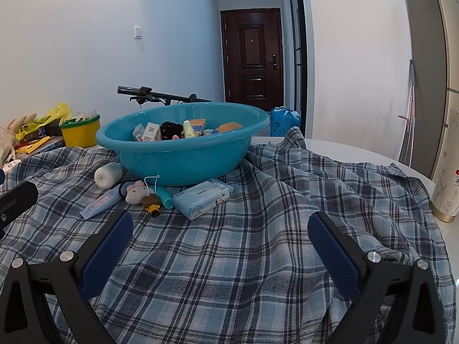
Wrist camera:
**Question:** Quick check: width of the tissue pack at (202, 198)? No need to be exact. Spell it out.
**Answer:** four centimetres

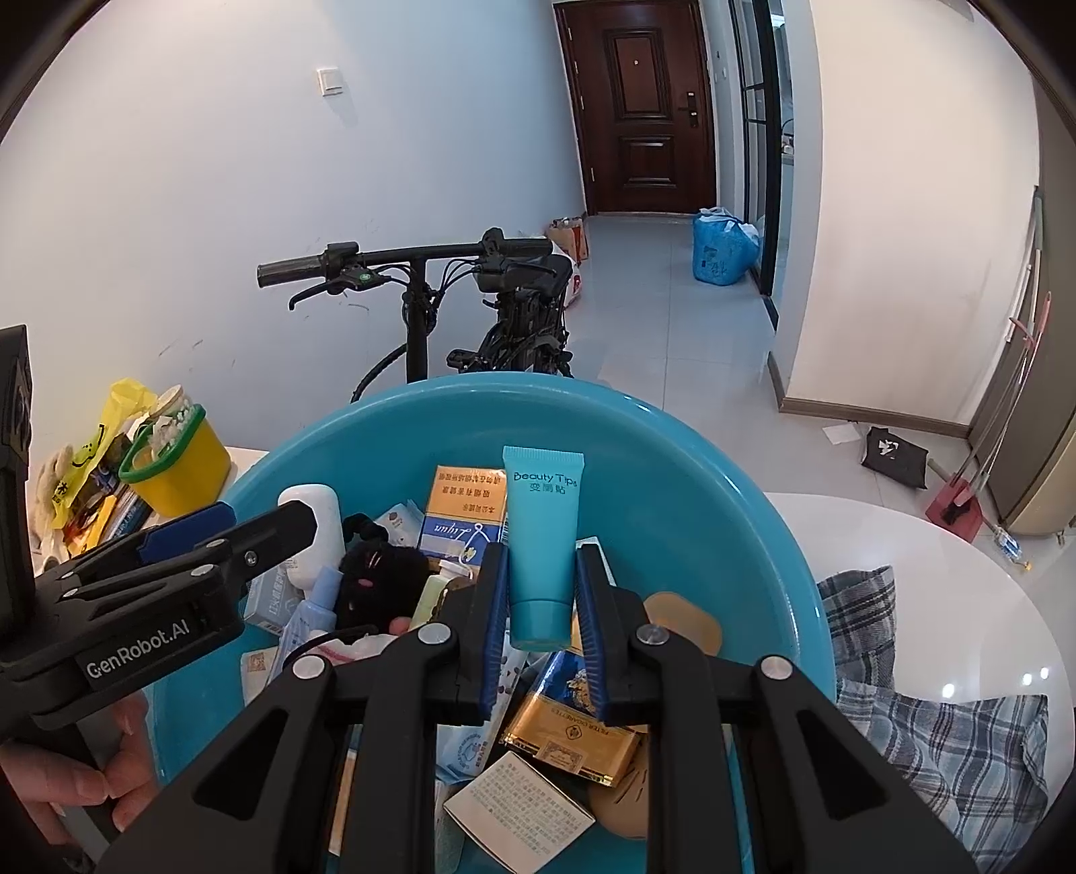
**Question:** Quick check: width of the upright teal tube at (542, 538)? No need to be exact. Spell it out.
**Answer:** two centimetres

